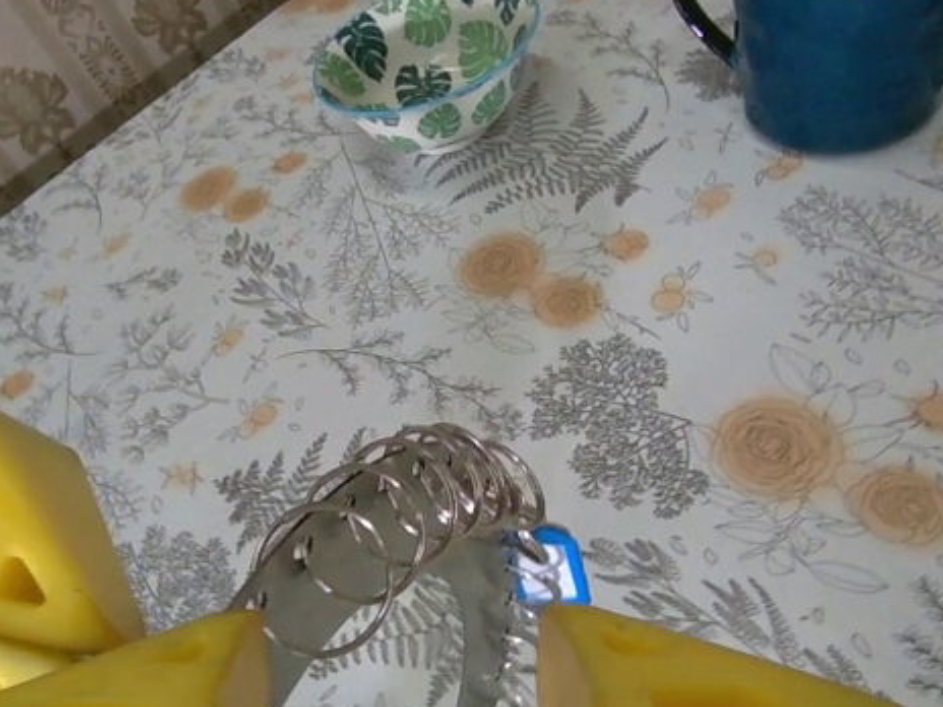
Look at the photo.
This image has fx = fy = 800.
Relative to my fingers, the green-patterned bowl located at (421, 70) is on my right.
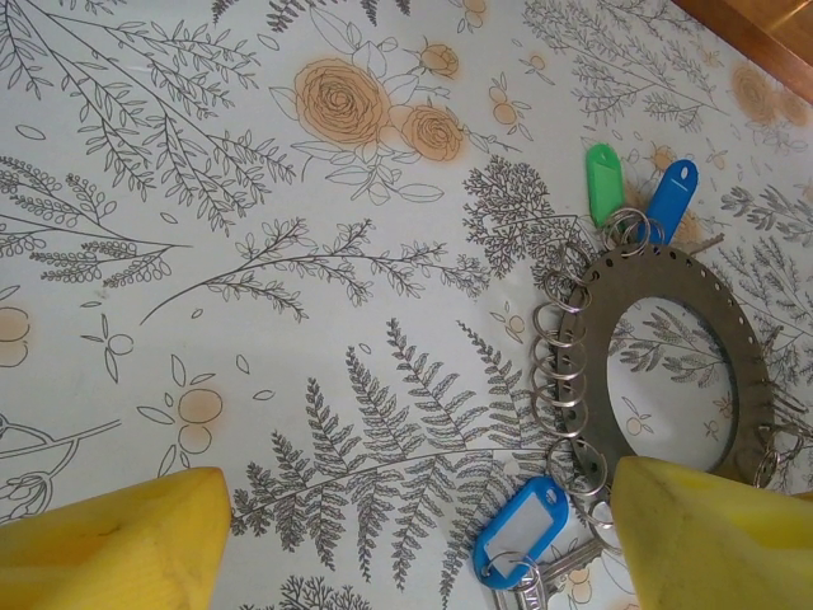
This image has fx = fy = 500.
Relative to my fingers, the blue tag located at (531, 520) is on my right.
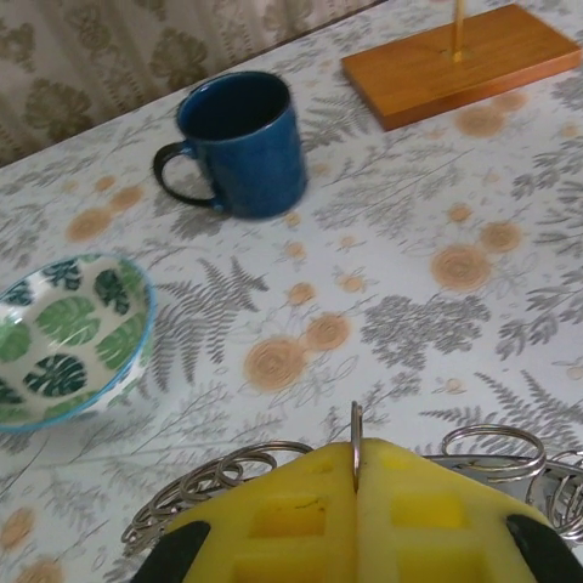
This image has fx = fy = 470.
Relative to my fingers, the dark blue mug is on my left.
